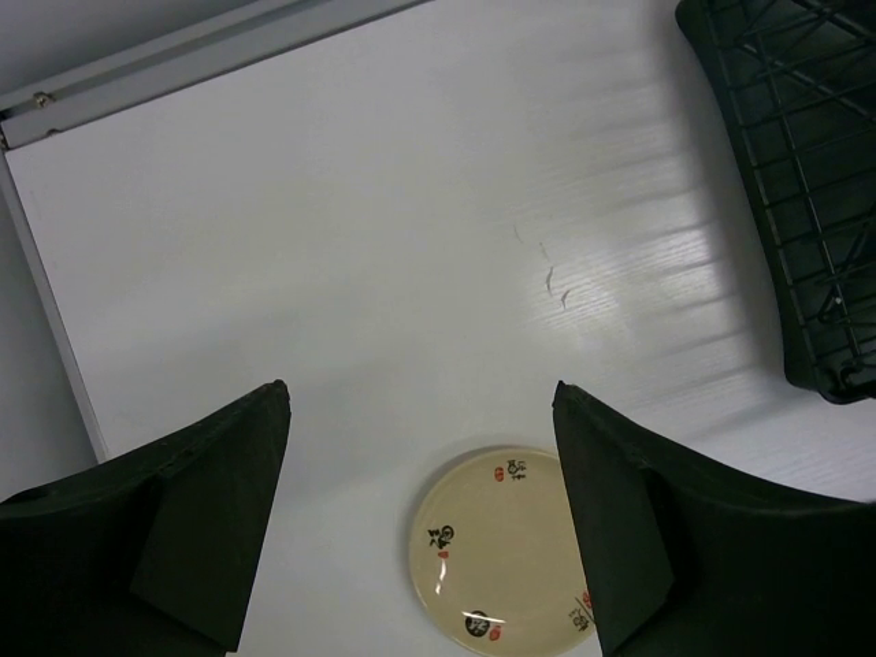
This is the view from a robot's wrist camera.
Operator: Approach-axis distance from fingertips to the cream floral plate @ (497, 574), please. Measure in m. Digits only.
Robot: 0.031
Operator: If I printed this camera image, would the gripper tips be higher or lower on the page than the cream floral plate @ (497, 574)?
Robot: higher
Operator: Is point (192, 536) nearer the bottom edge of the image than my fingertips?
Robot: yes
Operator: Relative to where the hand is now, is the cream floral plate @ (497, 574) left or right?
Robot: right
